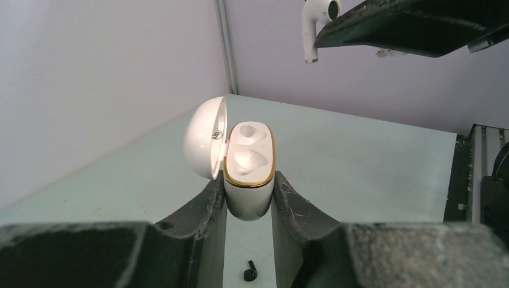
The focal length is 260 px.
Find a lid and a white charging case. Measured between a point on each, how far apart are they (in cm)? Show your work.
Lid: pixel (206, 138), depth ≈ 10.4 cm
White charging case: pixel (246, 153), depth ≈ 11.8 cm
Difference across the image ≈ 1.7 cm
Depth difference = 11.8 - 10.4 = 1.4 cm
Distance = √(difference across the image² + depth difference²) = √(1.7² + 1.4²) = 2.2 cm
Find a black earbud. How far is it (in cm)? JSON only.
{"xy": [249, 273], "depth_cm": 34.1}
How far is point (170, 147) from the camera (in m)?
0.658
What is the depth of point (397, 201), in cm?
43.0
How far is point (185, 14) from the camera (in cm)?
74.2
